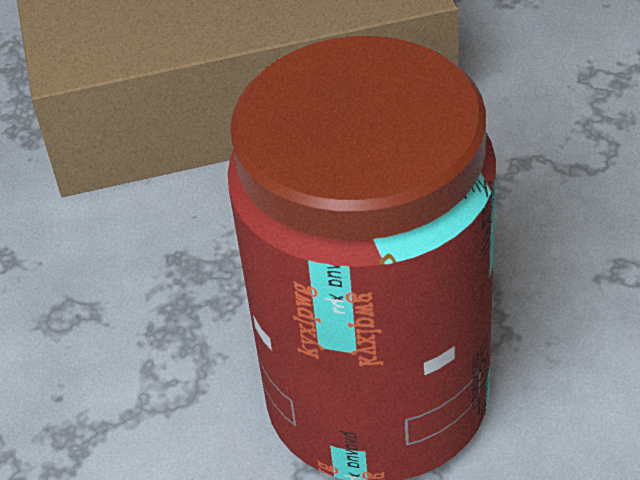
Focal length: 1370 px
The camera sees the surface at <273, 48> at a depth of twenty inches.
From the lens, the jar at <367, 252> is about fourteen inches away.
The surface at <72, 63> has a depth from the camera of twenty inches.
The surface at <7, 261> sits twenty-one inches from the camera.
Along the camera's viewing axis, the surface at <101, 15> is twenty-one inches out.
